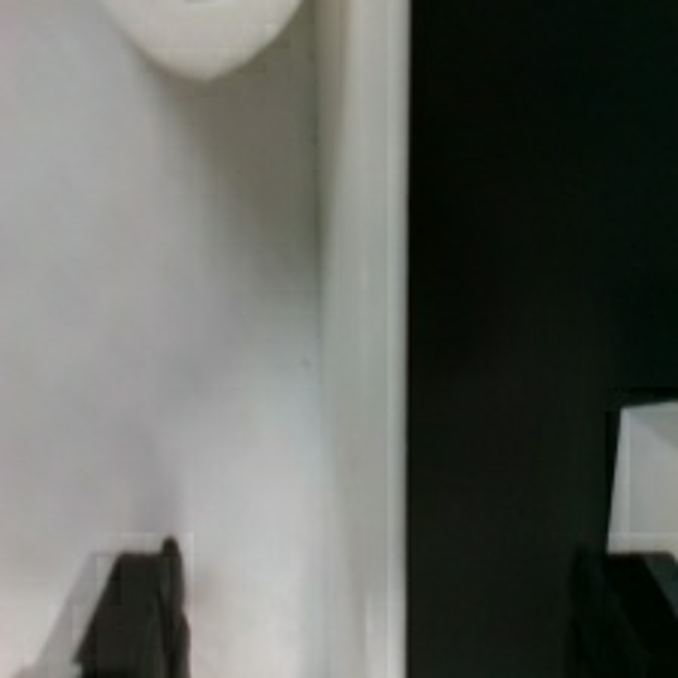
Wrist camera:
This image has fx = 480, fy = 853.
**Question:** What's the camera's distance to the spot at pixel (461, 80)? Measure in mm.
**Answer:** 99

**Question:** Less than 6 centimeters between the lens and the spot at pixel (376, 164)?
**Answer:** nope

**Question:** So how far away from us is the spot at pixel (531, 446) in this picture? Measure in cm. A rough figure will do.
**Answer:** 12

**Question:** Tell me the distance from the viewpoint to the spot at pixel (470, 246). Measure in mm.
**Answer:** 104

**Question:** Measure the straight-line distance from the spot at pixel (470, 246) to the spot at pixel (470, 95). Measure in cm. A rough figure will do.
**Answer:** 2

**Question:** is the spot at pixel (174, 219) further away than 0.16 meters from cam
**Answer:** nope

